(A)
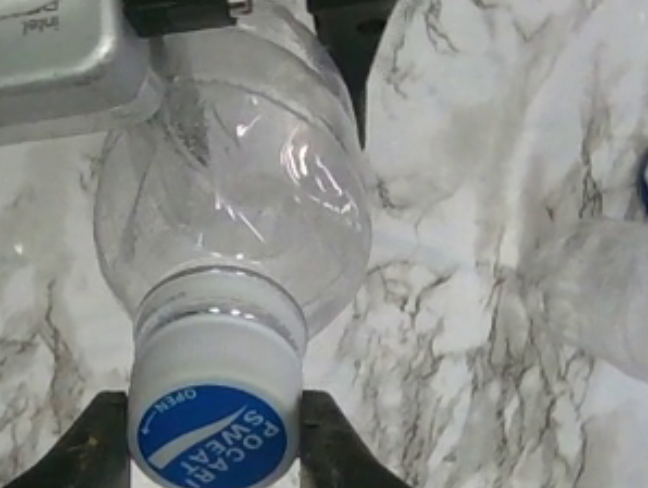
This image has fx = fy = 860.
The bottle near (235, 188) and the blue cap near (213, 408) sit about 2.0 inches from each other.
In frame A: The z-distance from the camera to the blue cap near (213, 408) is 5.2 inches.
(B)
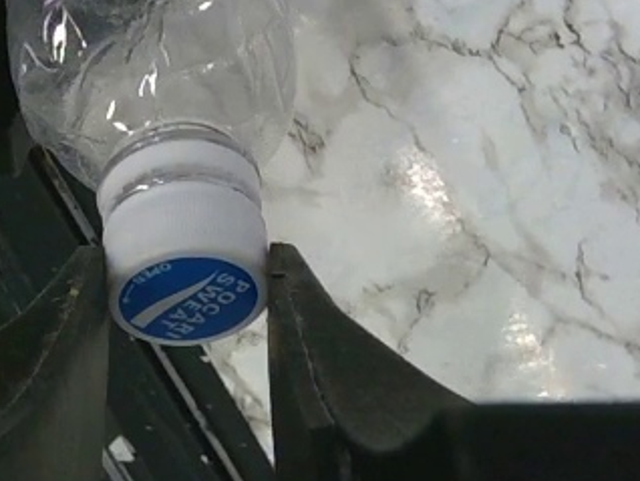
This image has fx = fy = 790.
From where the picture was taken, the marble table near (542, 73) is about 13.1 inches away.
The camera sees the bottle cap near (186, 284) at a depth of 5.3 inches.
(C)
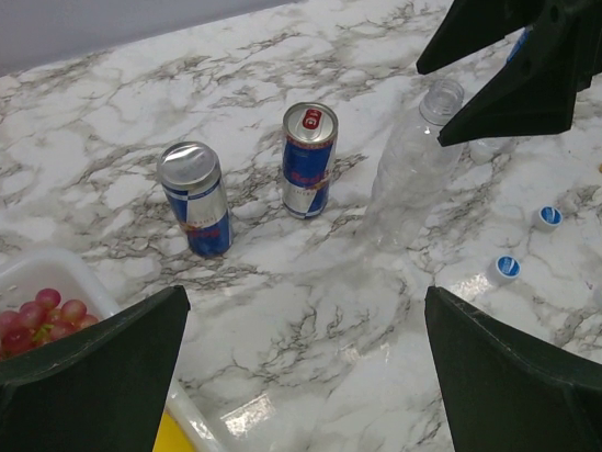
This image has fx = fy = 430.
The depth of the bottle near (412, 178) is 14.3 inches.
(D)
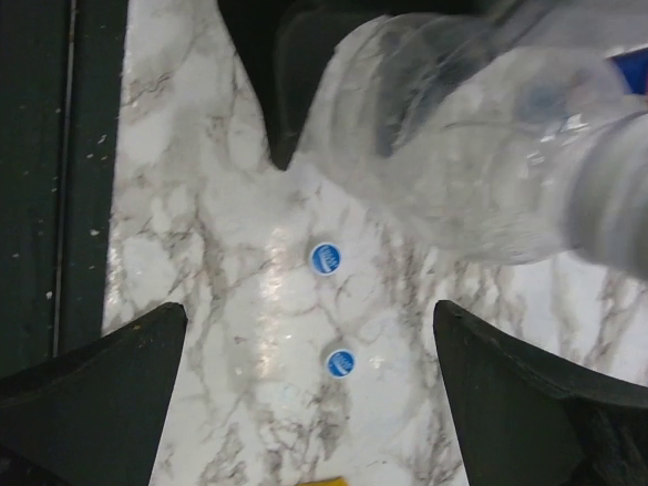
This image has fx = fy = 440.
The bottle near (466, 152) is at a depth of 3.9 inches.
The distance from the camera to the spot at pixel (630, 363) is 19.0 inches.
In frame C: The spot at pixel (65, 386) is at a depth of 3.2 inches.
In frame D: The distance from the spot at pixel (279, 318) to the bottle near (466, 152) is 11.8 inches.
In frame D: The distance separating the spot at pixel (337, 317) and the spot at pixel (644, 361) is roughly 14.7 inches.
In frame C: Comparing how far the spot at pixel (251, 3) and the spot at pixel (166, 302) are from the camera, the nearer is the spot at pixel (166, 302).
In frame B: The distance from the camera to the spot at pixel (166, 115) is 6.1 inches.
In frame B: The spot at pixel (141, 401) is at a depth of 18.1 inches.
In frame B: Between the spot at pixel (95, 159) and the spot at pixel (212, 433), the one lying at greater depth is the spot at pixel (212, 433).
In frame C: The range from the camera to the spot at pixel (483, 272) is 18.7 inches.
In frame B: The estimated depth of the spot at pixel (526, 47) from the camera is 13.0 inches.
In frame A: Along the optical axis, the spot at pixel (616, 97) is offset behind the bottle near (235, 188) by 10.5 inches.
